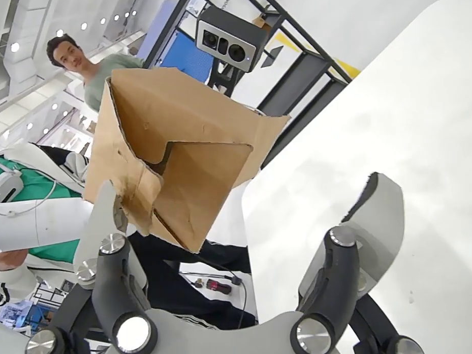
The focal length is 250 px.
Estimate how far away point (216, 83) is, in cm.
29.1
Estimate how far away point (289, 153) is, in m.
0.590
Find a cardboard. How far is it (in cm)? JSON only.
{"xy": [174, 144], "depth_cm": 13.4}
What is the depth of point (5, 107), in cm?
419.5
